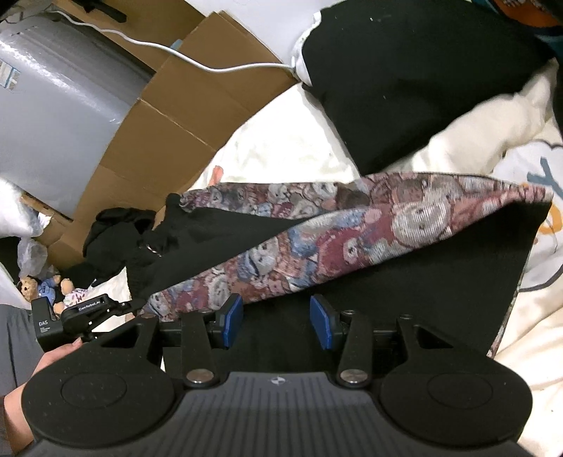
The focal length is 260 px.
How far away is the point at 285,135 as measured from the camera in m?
0.351

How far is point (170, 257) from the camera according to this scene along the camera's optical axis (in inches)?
14.19

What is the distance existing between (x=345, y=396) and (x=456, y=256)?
0.472ft

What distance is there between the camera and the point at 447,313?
137 millimetres

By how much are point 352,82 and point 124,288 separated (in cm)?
63.0

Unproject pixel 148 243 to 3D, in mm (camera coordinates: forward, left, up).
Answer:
(431, 237, -9)

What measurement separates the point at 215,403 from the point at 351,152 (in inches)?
9.24

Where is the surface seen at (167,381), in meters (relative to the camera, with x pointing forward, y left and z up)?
(0.052, 0.027, -0.035)

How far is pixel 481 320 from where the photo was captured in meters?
0.119

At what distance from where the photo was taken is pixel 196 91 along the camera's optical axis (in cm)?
42.2

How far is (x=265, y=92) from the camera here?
1.458ft

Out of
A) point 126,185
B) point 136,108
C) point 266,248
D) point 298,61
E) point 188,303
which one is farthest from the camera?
point 126,185

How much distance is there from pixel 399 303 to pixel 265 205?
0.649ft

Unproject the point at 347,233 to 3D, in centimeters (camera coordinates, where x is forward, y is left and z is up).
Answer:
(17.1, -4.5, 0.3)

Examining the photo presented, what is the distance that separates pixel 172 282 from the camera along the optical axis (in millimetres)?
338

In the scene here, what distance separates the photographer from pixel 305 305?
0.686 feet

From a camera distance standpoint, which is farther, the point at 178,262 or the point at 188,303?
the point at 178,262

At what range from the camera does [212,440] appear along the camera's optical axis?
3.7 cm

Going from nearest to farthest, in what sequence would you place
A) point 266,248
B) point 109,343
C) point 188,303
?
point 109,343
point 266,248
point 188,303

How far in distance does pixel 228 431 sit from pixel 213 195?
390 millimetres

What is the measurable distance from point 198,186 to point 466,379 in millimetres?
503

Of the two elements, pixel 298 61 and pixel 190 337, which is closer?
pixel 190 337

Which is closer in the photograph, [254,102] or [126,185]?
[254,102]
